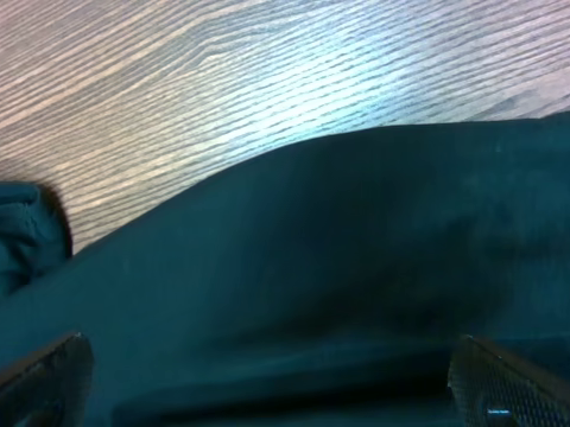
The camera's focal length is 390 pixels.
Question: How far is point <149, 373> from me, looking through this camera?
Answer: Depth: 24.9cm.

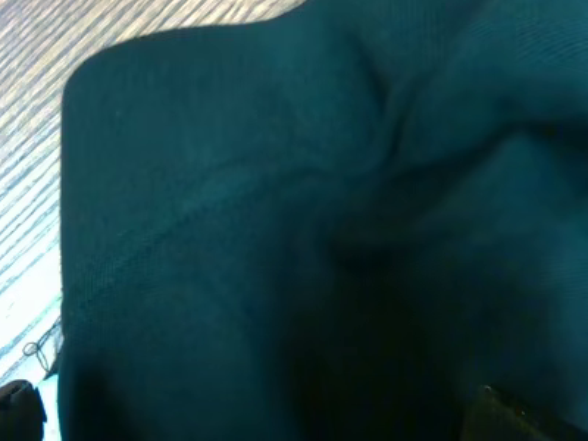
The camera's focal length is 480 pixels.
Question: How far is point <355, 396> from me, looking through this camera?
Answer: Depth: 12.3cm.

